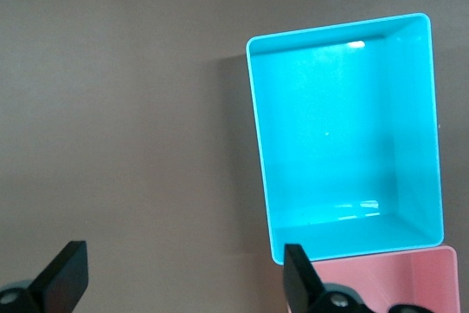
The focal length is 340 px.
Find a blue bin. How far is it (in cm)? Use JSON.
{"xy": [343, 94], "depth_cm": 54.3}
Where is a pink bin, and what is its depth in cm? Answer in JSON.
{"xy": [411, 277], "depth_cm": 57.6}
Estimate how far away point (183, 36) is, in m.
0.541
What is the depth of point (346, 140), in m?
0.551
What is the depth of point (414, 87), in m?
0.478
